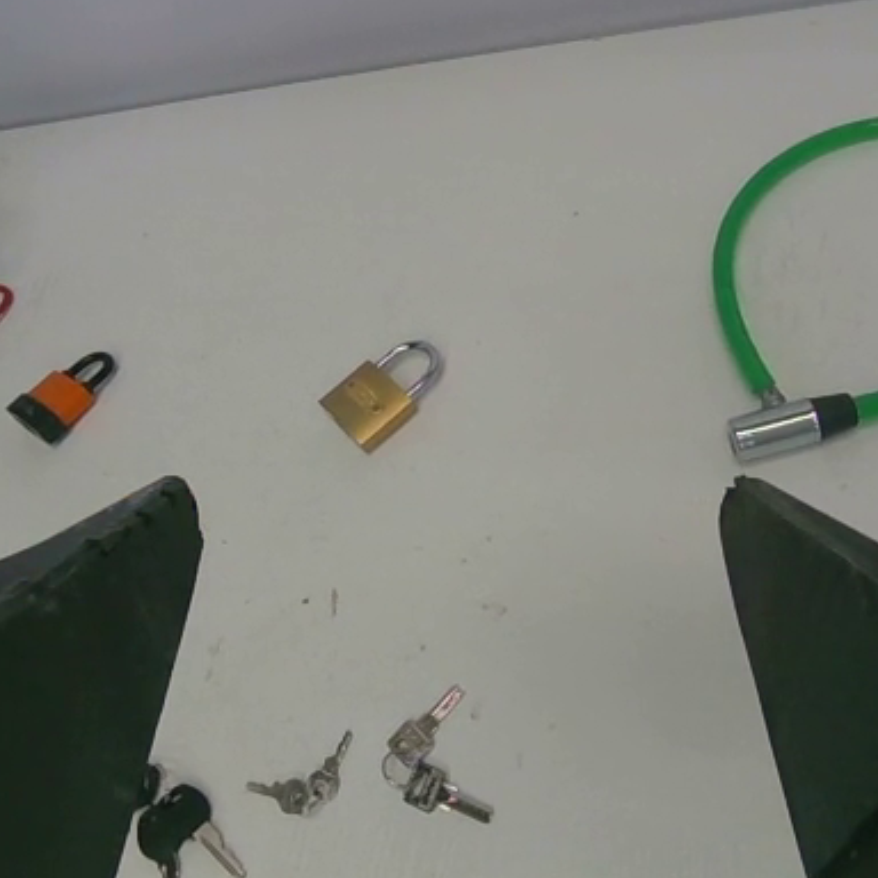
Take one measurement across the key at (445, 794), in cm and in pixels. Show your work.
True size ~ 3.9 cm
Endpoints: (410, 780), (493, 813)
Size in pixels = sqrt((493 - 410)**2 + (813 - 780)**2) = 89 px
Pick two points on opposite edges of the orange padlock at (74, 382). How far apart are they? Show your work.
True size ~ 7.4 cm
Endpoints: (29, 428), (105, 352)
Size in pixels = sqrt((105 - 29)**2 + (428 - 352)**2) = 107 px
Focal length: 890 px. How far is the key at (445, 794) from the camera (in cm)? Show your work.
Depth = focal length * true size / size in pixels = 890 * 3.9 / 89 = 39.0 cm
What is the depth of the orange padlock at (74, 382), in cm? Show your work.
Depth = focal length * true size / size in pixels = 890 * 7.4 / 107 = 61.6 cm
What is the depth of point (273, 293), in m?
0.61
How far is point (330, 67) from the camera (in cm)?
77.5
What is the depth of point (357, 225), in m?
0.63
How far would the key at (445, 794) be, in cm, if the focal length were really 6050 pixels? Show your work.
Depth = focal length * true size / size in pixels = 6050 * 3.9 / 89 = 265.1 cm
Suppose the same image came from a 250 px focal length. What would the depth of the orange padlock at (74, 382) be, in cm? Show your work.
Depth = focal length * true size / size in pixels = 250 * 7.4 / 107 = 17.3 cm
